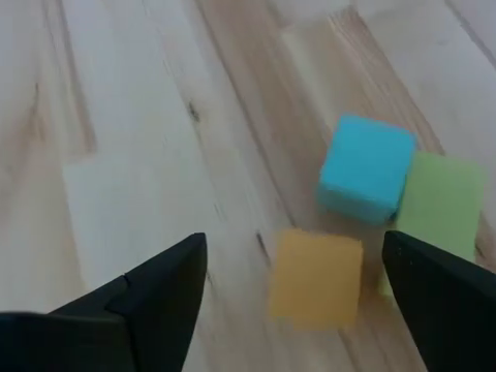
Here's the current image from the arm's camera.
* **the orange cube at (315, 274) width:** 2.9 cm
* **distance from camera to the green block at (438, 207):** 12.6 cm
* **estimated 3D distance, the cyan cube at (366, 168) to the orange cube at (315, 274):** 4.2 cm
